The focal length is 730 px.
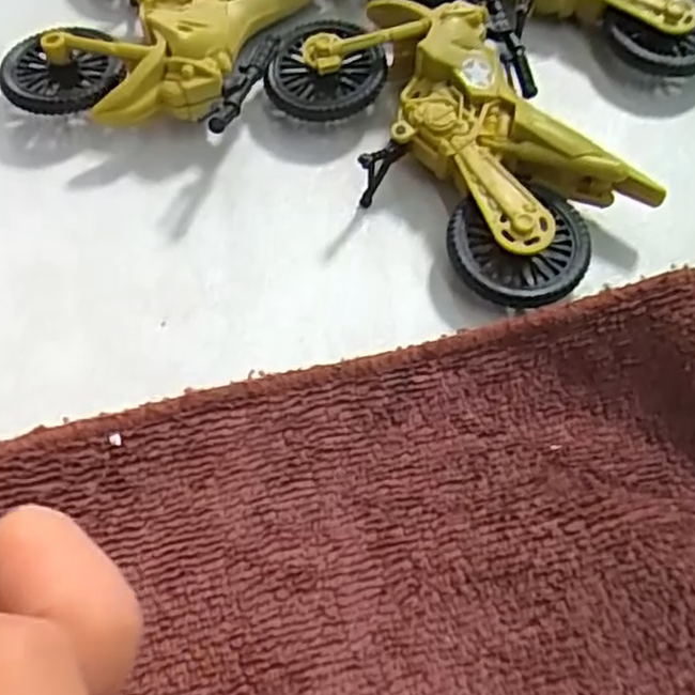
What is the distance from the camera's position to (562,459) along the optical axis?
0.580 feet

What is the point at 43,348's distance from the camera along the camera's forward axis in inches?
7.61

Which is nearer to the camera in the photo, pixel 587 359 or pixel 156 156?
pixel 587 359

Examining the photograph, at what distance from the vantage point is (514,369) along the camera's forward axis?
18.5cm

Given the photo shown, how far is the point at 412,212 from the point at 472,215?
0.067ft

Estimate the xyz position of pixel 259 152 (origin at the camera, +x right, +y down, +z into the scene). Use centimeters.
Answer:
(-2.8, -6.1, 22.7)

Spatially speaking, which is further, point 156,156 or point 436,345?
point 156,156

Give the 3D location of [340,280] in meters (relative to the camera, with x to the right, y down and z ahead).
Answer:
(-0.002, -0.019, 0.204)

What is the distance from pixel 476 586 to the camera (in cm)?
16.4

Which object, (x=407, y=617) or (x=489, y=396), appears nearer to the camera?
(x=407, y=617)

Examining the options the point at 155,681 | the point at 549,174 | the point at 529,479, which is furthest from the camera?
the point at 549,174

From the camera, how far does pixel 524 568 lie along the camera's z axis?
16.5 cm

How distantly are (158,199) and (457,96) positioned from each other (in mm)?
92

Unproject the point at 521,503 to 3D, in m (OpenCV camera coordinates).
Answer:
(0.041, 0.036, 0.172)

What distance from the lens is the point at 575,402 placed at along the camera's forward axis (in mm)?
183

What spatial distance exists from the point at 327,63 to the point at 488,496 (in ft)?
0.440

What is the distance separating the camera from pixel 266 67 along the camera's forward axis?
22.4 centimetres

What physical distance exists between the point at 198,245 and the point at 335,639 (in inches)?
4.38

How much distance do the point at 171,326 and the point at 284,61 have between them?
0.308 feet

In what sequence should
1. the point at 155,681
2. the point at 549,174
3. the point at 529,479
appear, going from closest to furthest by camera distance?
1. the point at 155,681
2. the point at 529,479
3. the point at 549,174

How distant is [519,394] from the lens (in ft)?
0.606

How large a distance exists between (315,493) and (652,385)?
0.085 metres

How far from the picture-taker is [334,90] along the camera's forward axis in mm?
226
